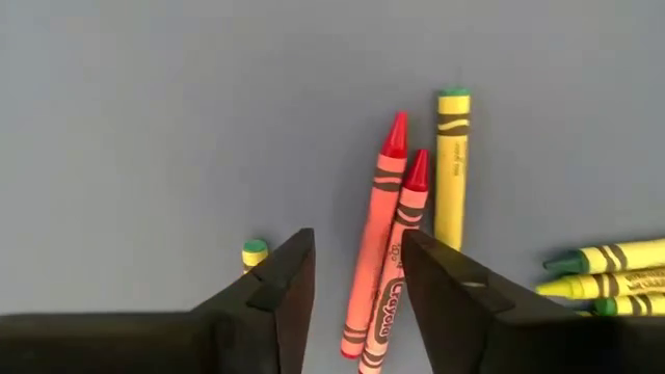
Say the move that gets the fingers lined up with the yellow-green crayon at pixel (452, 165). Tell me briefly.
Answer: Roughly 0.027 m to the right and 0.025 m up.
How far away from the viewer does the yellow-green crayon at pixel (452, 165) sit? Answer in a sentence.
Answer: Its depth is about 0.104 m.
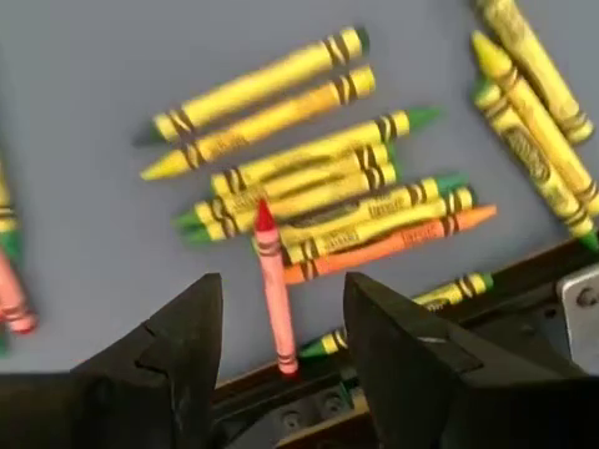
Say the move that gets the fingers lined up with the black table rail at pixel (549, 326). Tell me briefly.
Answer: Roughly 0.109 m to the right and 0.038 m down.
How far away from the viewer does the black table rail at pixel (549, 326) sit? Answer in a sentence.
Answer: Its depth is about 0.159 m.
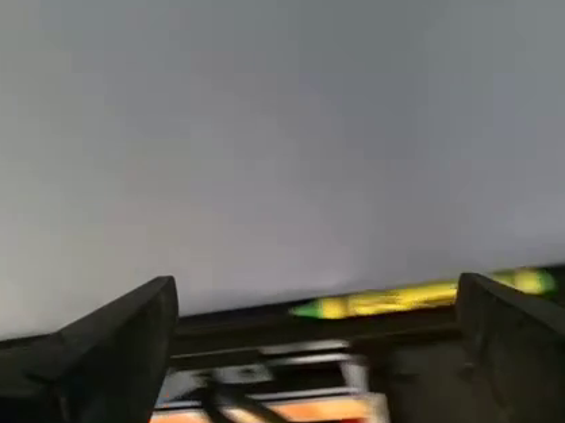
How far away from the viewer does the yellow-green crayon at pixel (426, 296) sit? Answer in a sentence.
Answer: Its depth is about 0.165 m.
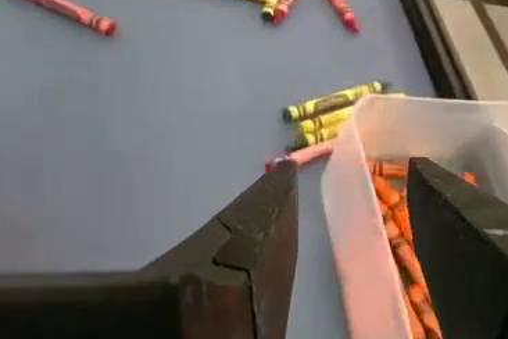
How far away from the viewer does the single red crayon at pixel (46, 0) sit? Answer in a sentence.
Answer: Its depth is about 0.271 m.
